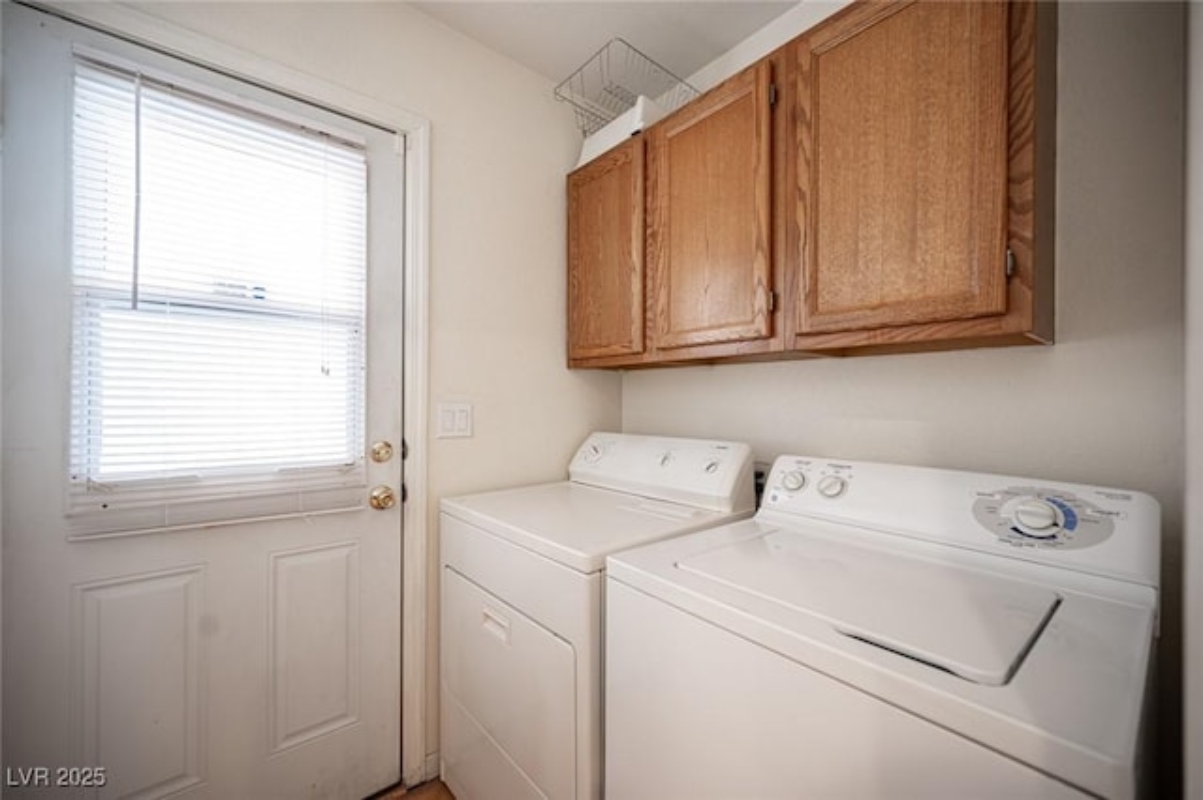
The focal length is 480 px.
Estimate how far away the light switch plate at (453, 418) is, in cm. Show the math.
Endpoints: (434, 420), (472, 420)
Physical size ≈ 13.6 cm
Size in the image = 472 - 434 = 38 px
Distance from the camera = focal length × physical size / size in the image = 480 × 13.6 / 38 = 171.8 cm
